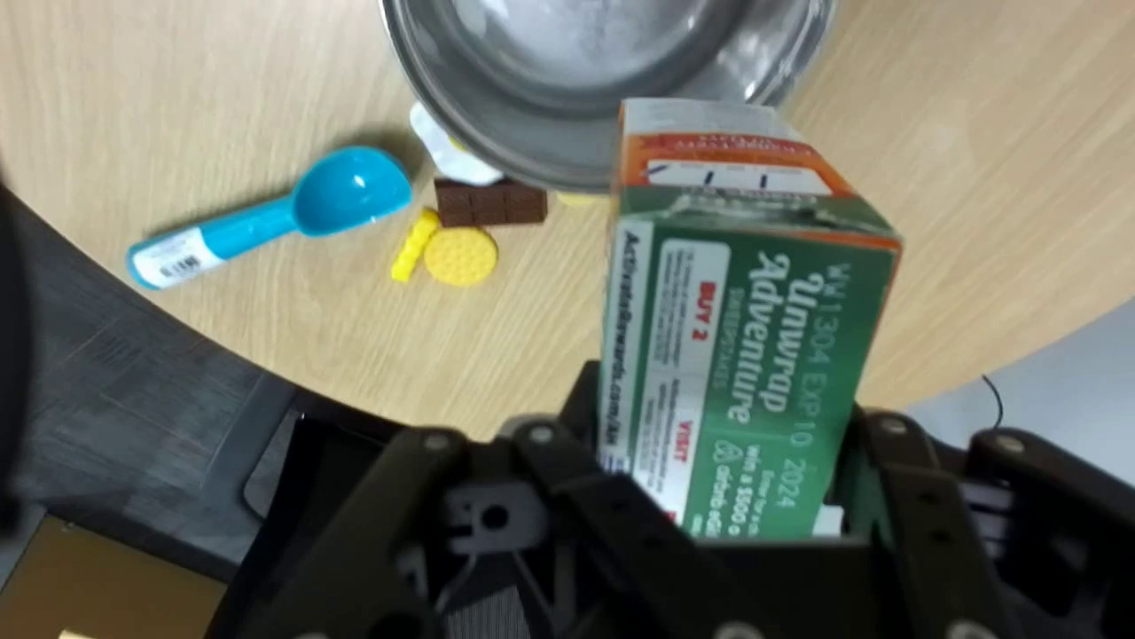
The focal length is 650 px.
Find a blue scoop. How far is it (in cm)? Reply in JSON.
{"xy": [352, 189], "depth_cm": 37.6}
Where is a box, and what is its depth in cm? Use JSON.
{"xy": [755, 251], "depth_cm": 10.9}
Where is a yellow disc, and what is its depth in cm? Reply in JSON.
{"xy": [458, 256], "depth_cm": 42.7}
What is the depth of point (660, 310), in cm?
11.5
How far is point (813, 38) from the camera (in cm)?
26.4
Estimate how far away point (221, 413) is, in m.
1.550
